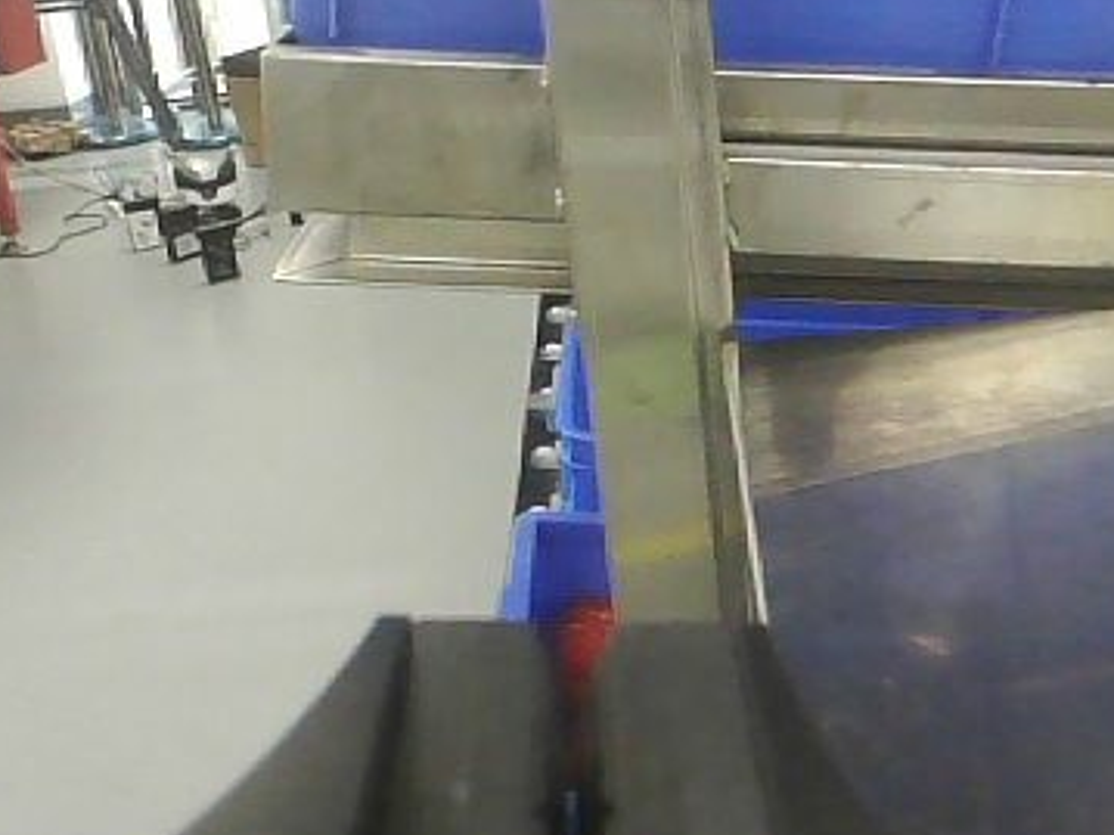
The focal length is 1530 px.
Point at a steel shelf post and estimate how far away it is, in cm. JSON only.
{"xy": [634, 159], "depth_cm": 59.2}
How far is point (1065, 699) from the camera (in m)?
0.368
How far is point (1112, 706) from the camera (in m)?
0.365
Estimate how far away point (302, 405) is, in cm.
271.5
